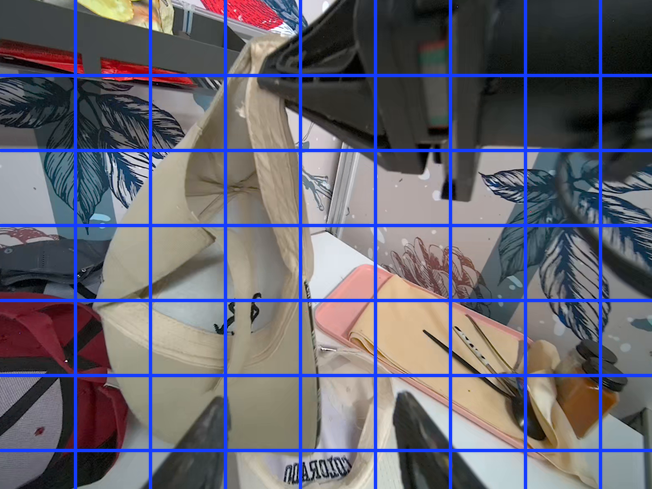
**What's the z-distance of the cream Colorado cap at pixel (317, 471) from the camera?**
30.6 cm

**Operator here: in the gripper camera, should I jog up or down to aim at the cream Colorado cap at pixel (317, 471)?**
down

